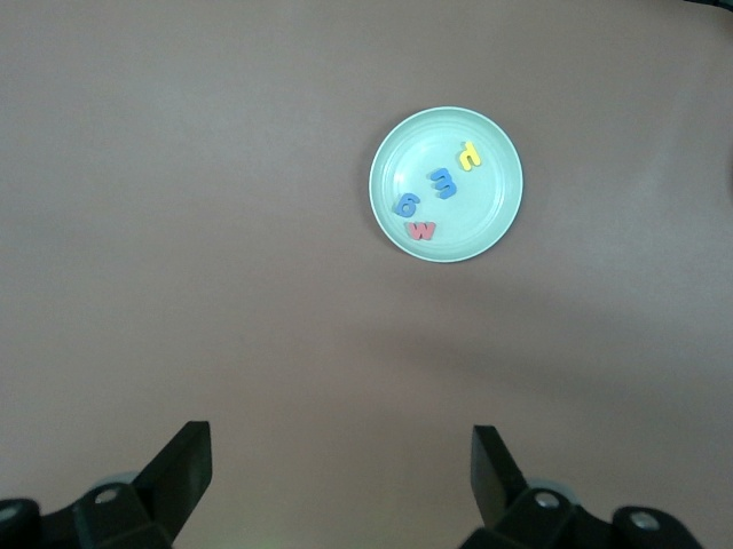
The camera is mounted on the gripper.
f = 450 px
Length of the straight line joining the spot at column 115, row 436 and the green plate near column 489, row 217? I need it in centimeters.
=> 64.0 cm.
Let me check the distance from the spot at column 190, row 135 to the spot at column 238, row 236. I need it in centimeters.
=> 14.8 cm.
Are the camera and the green plate near column 489, row 217 separated by more than 27 cm?
=> Yep.
